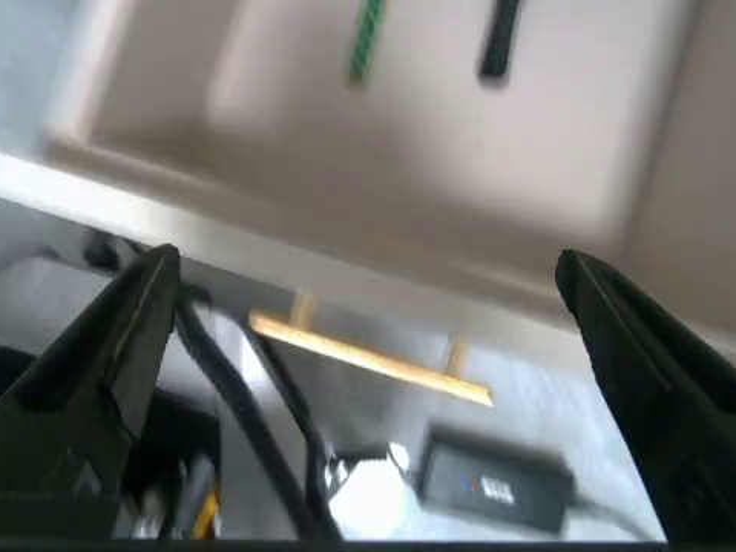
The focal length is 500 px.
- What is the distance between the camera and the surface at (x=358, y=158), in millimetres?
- 374 mm.
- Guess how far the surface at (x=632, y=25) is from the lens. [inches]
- 15.7 in.
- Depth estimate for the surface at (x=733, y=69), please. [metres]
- 0.321 m.
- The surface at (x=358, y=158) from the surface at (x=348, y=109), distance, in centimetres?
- 3.9 cm.
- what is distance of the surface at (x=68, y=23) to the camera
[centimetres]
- 77.6 cm.
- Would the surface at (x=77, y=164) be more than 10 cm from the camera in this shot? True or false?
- True.
